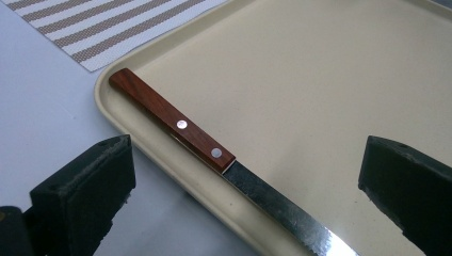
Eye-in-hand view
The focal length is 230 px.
If the knife at (x=319, y=239) were shoved straight away from the wooden handle at (x=125, y=80), which way would it slide in the camera's view, left or right?
(A) left
(B) right
Answer: (B)
To move the knife at (x=319, y=239) away from the middle of the image, do I slide it left or right?
(A) left
(B) right
Answer: (B)
